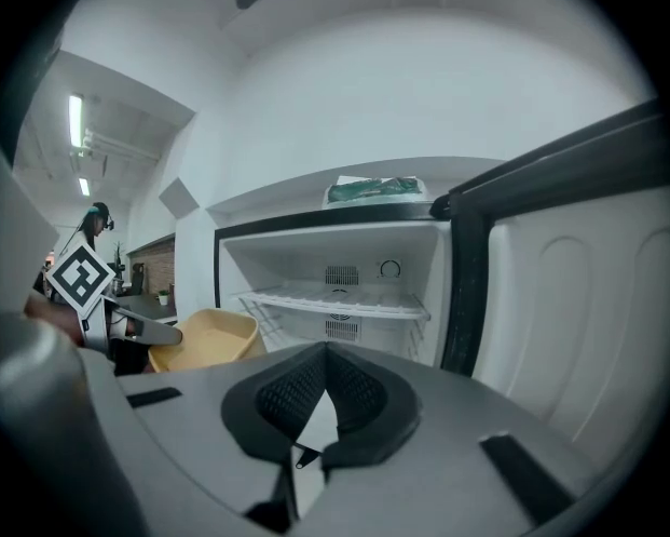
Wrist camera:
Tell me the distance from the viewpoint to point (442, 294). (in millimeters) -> Around 159 mm.
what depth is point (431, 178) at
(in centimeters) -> Around 47.8 cm.
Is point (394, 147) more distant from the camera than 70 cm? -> Nope.
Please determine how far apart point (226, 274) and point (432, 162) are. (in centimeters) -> Around 61.3 cm.
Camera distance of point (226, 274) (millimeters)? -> Around 291 mm.
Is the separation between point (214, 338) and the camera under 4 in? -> Nope.
